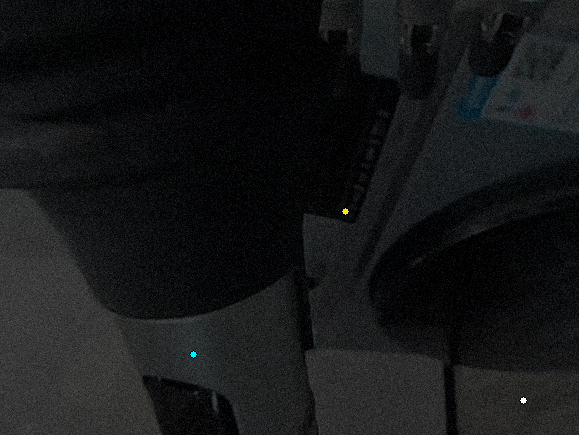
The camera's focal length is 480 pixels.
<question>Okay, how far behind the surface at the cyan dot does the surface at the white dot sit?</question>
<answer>1205 millimeters.</answer>
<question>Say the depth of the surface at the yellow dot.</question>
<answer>388 millimeters.</answer>
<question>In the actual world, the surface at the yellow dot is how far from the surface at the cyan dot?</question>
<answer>327 millimeters.</answer>
